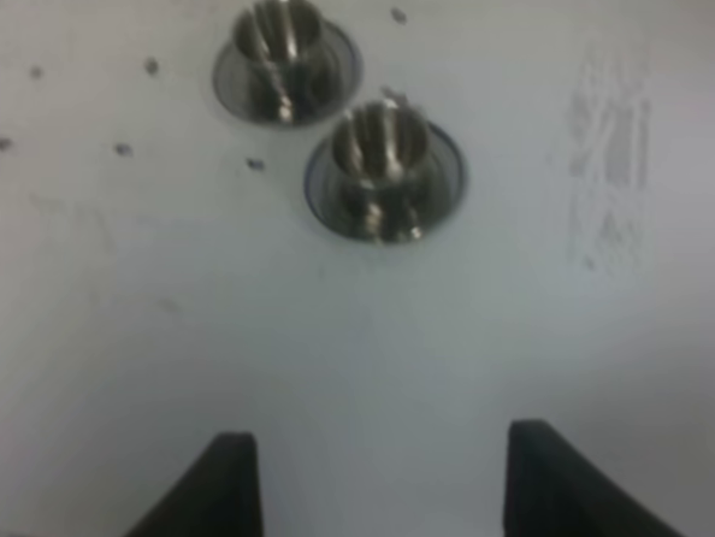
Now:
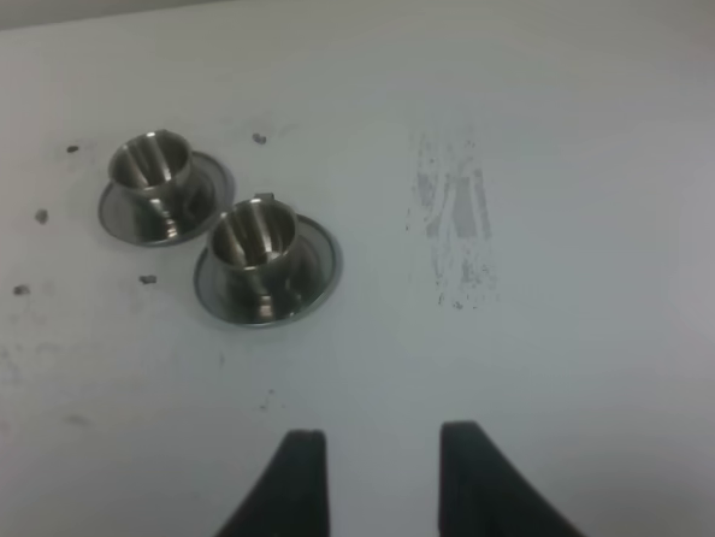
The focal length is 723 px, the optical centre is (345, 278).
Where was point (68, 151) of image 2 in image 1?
out of view
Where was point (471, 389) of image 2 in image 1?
[588, 364]
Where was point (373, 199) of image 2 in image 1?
[516, 115]
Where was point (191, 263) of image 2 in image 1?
[304, 155]
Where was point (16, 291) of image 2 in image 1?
[117, 149]
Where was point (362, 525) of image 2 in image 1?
[444, 486]
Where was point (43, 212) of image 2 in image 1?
[154, 62]
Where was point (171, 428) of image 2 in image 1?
[261, 336]
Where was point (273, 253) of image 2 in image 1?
[395, 163]
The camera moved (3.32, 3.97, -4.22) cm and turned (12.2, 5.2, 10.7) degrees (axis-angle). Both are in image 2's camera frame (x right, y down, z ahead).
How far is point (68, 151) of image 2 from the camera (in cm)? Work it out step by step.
In image 1: out of view, so can't triangulate
Depth by eye ≈ 59.4 cm
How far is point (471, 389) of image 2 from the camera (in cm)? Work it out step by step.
In image 1: (588, 364)
Lens distortion: small
Corrected for the turn = (588, 364) rotated by (-12.2, -5.2, -10.7) degrees = (552, 479)
Disparity in y = 479 - 389 = 90 px
Pixels from centre = 479 - 278 = 201 px
Depth = (focal length * move down - pixels from centre * move ahead) / disparity = (723 * 3.97 - 201 * (-4.22)) / 90 = (2870.31 - (-848.22)) / 90 = 3718.53 / 90 = 41.3 cm
